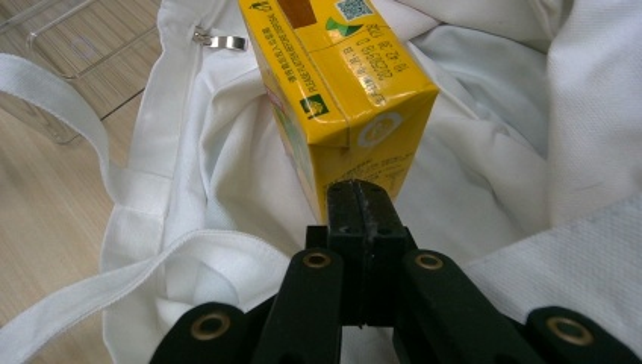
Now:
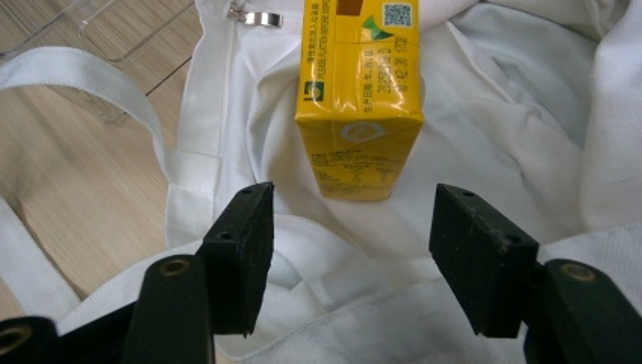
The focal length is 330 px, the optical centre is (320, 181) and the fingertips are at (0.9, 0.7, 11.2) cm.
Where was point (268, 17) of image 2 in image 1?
[233, 41]
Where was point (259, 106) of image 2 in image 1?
[214, 122]
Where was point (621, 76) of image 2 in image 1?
[575, 75]
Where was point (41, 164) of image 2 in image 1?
out of view
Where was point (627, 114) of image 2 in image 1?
[586, 113]
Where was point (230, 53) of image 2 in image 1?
[194, 75]
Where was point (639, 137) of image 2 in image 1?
[601, 136]
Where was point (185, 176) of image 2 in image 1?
[134, 197]
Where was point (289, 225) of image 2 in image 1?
[232, 242]
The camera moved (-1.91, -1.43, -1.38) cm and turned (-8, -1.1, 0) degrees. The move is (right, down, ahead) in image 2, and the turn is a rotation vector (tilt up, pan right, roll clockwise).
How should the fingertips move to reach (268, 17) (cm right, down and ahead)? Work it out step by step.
Match in image 1: (233, 41)
Lens distortion: small
Without the rotation = (233, 41) rotated by (8, 1.1, 0) degrees = (234, -16)
Disparity in x = 234 - 268 = -34 px
Pixels from centre = 234 - 320 = -86 px
Depth = (focal length · move right - pixels from centre · move ahead) / disparity = (330 · (-1.91) - (-86) · (-1.38)) / (-34) = (-630.3 - 118.68) / (-34) = -748.98 / (-34) = 22.0 cm
Right of the camera = (x - centre x) · depth / focal length = (268 - 320) · 22.0 / 330 = -3.5 cm
Down from the camera = (y - centre y) · depth / focal length = (17 - 181) · 22.0 / 330 = -10.9 cm
Offset = (right, down, depth) - fingertips = (-3.5, -10.9, 22.0) - (0.9, 0.7, 11.2) = (-4.4, -11.6, 10.8) cm
Is that point where the fingertips would close? no
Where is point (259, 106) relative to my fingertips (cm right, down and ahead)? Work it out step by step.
Match in image 1: (214, 122)
Lens distortion: small
Without the rotation = (214, 122) rotated by (8, 1.1, 0) degrees = (217, 73)
Disparity in x = 217 - 259 = -42 px
Pixels from centre = 217 - 320 = -103 px
Depth = (focal length · move right - pixels from centre · move ahead) / disparity = (330 · (-1.91) - (-103) · (-1.38)) / (-42) = (-630.3 - 142.14) / (-42) = -772.44 / (-42) = 18.4 cm
Right of the camera = (x - centre x) · depth / focal length = (259 - 320) · 18.4 / 330 = -3.4 cm
Down from the camera = (y - centre y) · depth / focal length = (106 - 181) · 18.4 / 330 = -4.2 cm
Offset = (right, down, depth) - fingertips = (-3.4, -4.2, 18.4) - (0.9, 0.7, 11.2) = (-4.3, -4.9, 7.2) cm
Is that point where the fingertips would close? no
